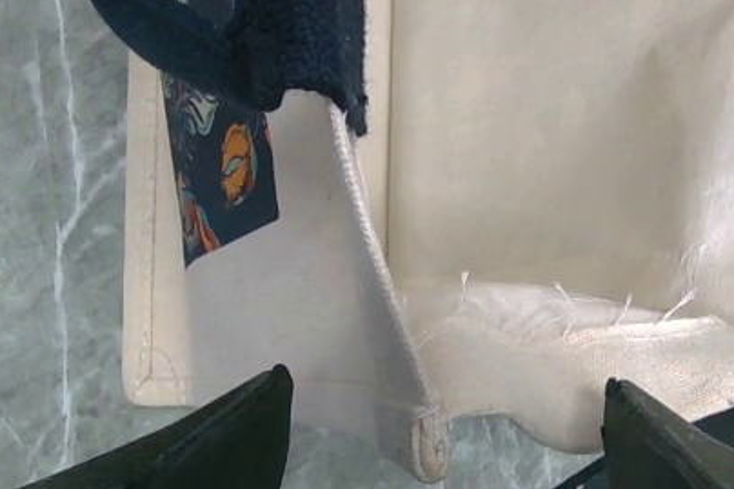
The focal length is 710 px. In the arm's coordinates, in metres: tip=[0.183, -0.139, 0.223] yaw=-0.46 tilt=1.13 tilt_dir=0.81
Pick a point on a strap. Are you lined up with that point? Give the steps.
Strap: pixel (291, 33)
Where the gripper would land if lowered straight down: (217, 407)
Error right in the picture: about -0.045 m, ignoring height (the point only appears right of the landing spot because of the viewpoint)
Error up in the picture: about 0.054 m
Picture right, in the arm's axes = (cos(yaw), sin(yaw)) = (cos(-0.46), sin(-0.46)) = (0.896, -0.444)
Picture up, in the arm's axes = (-sin(yaw), cos(yaw)) = (0.444, 0.896)
Move = error right * picture right + error up * picture up = -0.045 * (0.896, -0.444) + 0.054 * (0.444, 0.896) = (-0.016, 0.068) m
Goal = tip + move = (0.183, -0.139) + (-0.016, 0.068) = (0.167, -0.071) m
Length of the move = sqrt((-0.016)^2 + 0.068^2) = 0.070 m
Lined up (within 0.02 m)? 0.070 >= 0.02, so no
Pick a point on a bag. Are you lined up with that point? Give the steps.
Bag: pixel (614, 175)
Where the gripper would land if lowered straight down: (217, 407)
Error right in the picture: about 0.113 m
Error up in the picture: about 0.090 m
Picture right, in the arm's axes = (cos(yaw), sin(yaw)) = (cos(-0.46), sin(-0.46)) = (0.896, -0.444)
Picture up, in the arm's axes = (-sin(yaw), cos(yaw)) = (0.444, 0.896)
Move = error right * picture right + error up * picture up = 0.113 * (0.896, -0.444) + 0.090 * (0.444, 0.896) = (0.141, 0.030) m
Goal = tip + move = (0.183, -0.139) + (0.141, 0.030) = (0.324, -0.109) m
Length of the move = sqrt(0.141^2 + 0.030^2) = 0.144 m
Lined up (within 0.02 m)? 0.144 >= 0.02, so no
